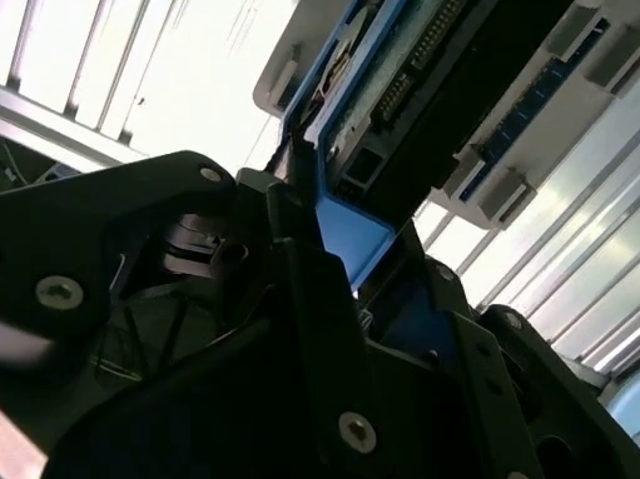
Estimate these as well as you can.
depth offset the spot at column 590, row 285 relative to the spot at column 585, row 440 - 329 millimetres.
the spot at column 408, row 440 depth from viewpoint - 76 millimetres.
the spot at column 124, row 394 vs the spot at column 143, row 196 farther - The spot at column 143, row 196.
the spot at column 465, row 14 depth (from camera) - 100 millimetres.
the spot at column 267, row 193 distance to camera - 115 millimetres.
